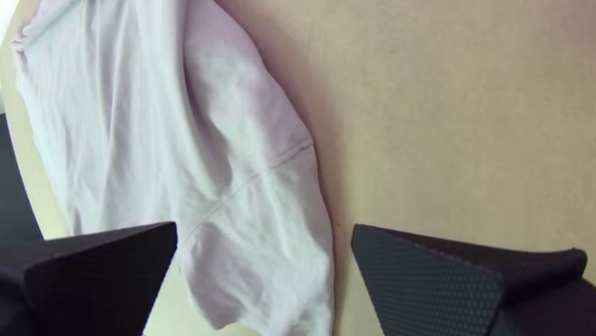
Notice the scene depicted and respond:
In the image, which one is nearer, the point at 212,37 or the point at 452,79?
the point at 452,79

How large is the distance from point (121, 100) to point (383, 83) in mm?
264

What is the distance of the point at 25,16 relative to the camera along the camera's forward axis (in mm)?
374

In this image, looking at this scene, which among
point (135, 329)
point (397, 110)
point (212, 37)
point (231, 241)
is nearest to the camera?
point (135, 329)

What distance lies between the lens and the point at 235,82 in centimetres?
20.2

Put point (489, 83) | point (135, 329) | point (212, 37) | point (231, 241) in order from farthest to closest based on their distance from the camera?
point (231, 241) → point (212, 37) → point (489, 83) → point (135, 329)

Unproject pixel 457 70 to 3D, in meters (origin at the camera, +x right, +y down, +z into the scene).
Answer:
(0.091, -0.053, 0.153)

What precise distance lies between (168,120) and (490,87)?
0.239 m

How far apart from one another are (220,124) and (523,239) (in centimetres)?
22.9

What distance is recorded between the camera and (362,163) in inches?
7.80

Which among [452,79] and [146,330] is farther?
[146,330]

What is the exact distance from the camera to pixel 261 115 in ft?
0.684

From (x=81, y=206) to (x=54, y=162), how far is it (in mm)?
102

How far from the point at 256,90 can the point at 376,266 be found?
0.479 ft

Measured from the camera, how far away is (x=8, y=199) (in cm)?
117.1

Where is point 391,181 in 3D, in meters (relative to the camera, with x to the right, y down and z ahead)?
(0.060, 0.009, 0.193)

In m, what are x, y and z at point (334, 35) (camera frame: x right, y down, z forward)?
(0.023, -0.080, 0.177)

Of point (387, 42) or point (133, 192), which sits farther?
point (133, 192)

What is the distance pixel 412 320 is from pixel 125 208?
37.1 cm

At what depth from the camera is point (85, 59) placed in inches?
11.51

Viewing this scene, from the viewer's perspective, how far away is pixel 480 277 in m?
0.050

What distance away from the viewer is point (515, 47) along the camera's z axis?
13.2 centimetres

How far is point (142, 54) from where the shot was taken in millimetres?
246
